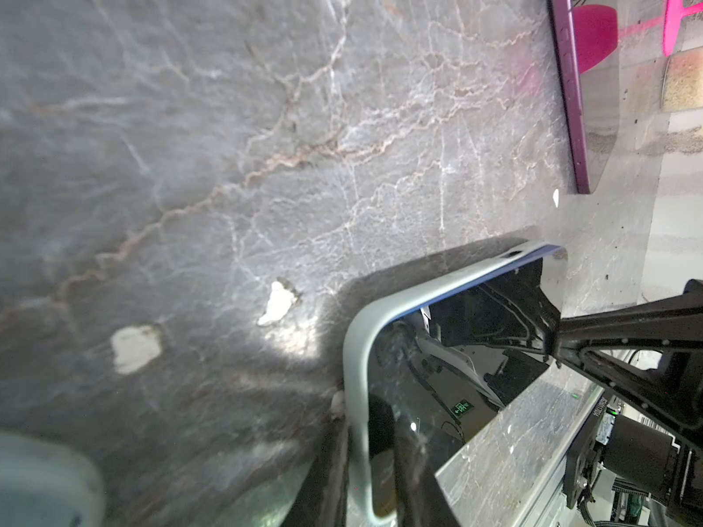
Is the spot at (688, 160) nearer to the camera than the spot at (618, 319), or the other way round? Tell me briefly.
Going with the spot at (618, 319).
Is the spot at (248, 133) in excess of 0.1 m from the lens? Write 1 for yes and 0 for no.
0
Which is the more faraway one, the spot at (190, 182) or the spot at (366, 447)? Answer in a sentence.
The spot at (366, 447) is further away.
